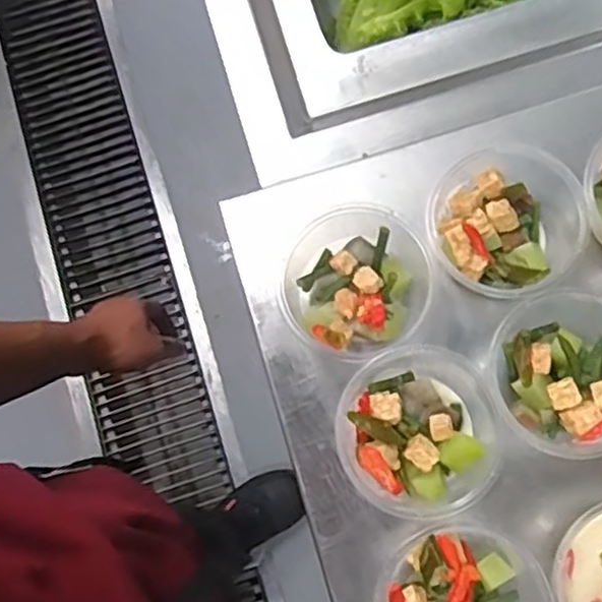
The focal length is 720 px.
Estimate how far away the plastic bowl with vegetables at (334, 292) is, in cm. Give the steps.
Opposite edges: (357, 202), (356, 363)
True span ≈ 11.0 cm
Apparent span = √((357 - 356)² + (363 - 202)²) = 161 px
Distance = focal length · true span / apparent span = 720 · 11.0 / 161 = 49.2 cm
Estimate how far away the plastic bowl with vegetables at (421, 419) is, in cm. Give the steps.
Opposite edges: (417, 345), (417, 520)
True span ≈ 11.4 cm
Apparent span = 520 - 345 = 175 px
Distance = focal length · true span / apparent span = 720 · 11.4 / 175 = 46.9 cm
